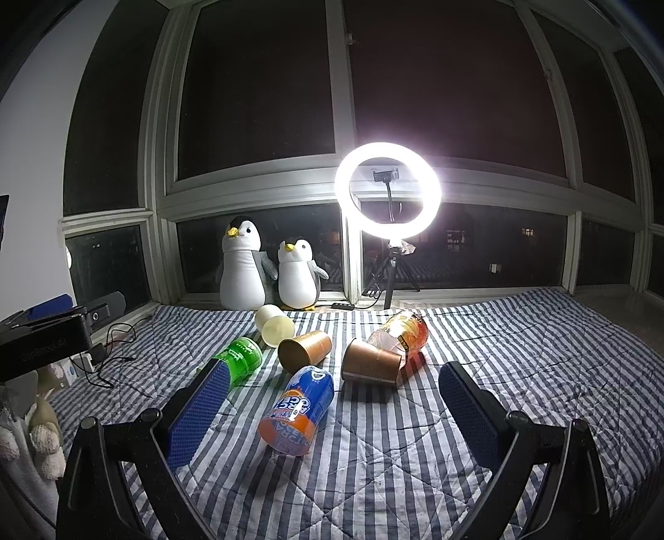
Query: Depth of the surface at (133, 266) from the viewer in m?
Result: 0.742m
Query: Please report the distance between the lens and the surface at (162, 113). Give it in m.
Result: 0.655m
Query: Would the surface at (487, 204) be more than 1.4m from the camera in this shot? Yes or no?
Result: no
